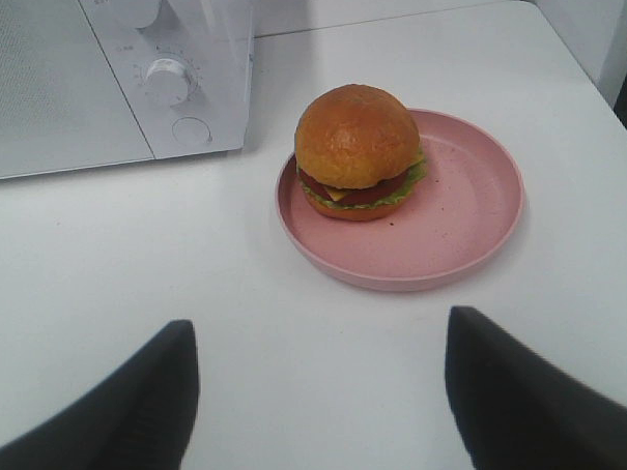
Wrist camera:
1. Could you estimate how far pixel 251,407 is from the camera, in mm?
361 mm
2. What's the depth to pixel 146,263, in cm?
45 cm
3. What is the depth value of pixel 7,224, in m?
0.50 m
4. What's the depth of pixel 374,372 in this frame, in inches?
14 in
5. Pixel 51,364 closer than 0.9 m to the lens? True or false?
True
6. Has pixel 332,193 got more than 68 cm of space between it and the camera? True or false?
False
